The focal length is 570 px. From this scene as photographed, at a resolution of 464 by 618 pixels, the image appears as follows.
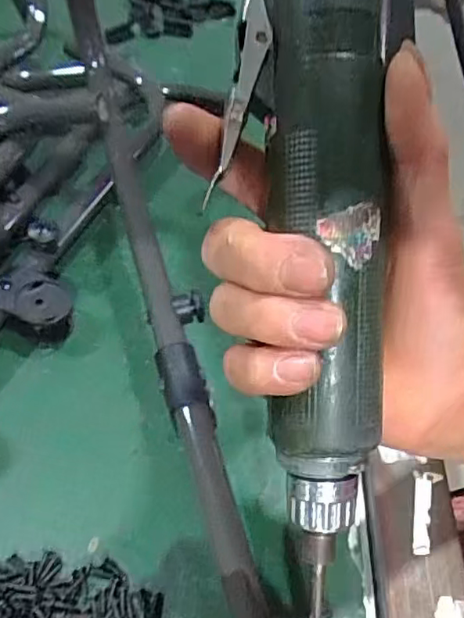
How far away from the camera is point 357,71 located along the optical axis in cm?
18.3

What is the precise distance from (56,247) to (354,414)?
322 millimetres

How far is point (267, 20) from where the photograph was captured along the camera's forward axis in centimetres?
19.1

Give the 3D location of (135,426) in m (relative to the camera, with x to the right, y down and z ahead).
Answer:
(-0.063, 0.078, 0.370)

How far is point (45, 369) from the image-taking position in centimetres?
40.6

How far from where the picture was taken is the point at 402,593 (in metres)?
0.282

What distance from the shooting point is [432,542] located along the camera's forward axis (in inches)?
11.84

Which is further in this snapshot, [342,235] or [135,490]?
[135,490]

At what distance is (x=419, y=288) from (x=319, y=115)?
0.213ft

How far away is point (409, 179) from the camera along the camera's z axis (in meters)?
0.191

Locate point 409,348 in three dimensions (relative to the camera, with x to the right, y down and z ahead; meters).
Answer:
(0.064, 0.015, 0.206)

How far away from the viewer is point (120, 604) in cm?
28.7

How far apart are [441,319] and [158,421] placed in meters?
0.218

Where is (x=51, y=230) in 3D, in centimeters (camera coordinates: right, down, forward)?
(-13.2, -5.5, 44.0)

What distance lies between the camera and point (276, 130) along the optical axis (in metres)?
0.192

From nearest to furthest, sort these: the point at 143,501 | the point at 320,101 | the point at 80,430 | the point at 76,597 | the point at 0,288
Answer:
the point at 320,101, the point at 76,597, the point at 143,501, the point at 80,430, the point at 0,288

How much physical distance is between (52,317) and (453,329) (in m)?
0.284

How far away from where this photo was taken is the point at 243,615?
25.1cm

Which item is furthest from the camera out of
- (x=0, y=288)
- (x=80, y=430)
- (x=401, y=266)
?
(x=0, y=288)

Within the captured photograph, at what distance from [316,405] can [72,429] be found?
0.768 ft

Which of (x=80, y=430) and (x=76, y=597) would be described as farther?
(x=80, y=430)

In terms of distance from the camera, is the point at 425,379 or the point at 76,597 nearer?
the point at 425,379

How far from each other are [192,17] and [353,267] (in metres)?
0.690
